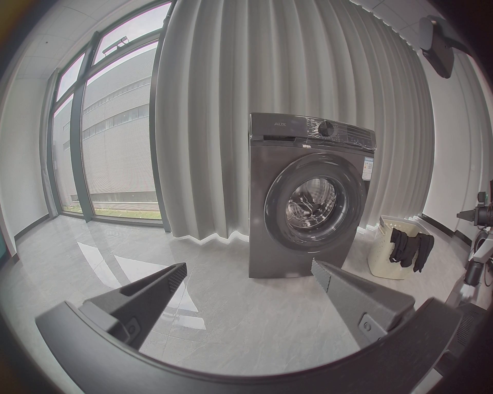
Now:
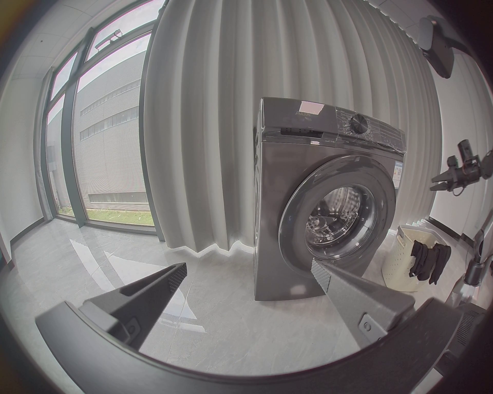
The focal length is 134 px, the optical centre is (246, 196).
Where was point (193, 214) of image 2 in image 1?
[197, 205]
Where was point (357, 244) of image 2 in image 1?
[332, 227]
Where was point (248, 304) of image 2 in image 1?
[243, 281]
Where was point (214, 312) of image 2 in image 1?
[214, 287]
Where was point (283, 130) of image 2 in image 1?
[265, 137]
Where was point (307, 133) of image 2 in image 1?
[284, 138]
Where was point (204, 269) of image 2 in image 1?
[206, 253]
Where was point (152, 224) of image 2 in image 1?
[158, 217]
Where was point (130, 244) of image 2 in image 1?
[138, 235]
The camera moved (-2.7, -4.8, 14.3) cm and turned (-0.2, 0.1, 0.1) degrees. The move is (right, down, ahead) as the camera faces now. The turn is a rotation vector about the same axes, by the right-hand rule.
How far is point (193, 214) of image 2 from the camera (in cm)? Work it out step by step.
Same point in image 1: (197, 205)
Lens distortion: small
Without the rotation = (197, 205) rotated by (0.2, -0.1, -0.1) degrees = (197, 205)
Parallax in y = 205 - 214 = -9 px, too small to triangulate
Estimated depth ~ 80.7 cm
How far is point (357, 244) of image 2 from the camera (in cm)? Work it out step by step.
Same point in image 1: (332, 227)
Lens distortion: too large to triangulate
Estimated depth ~ 42.4 cm
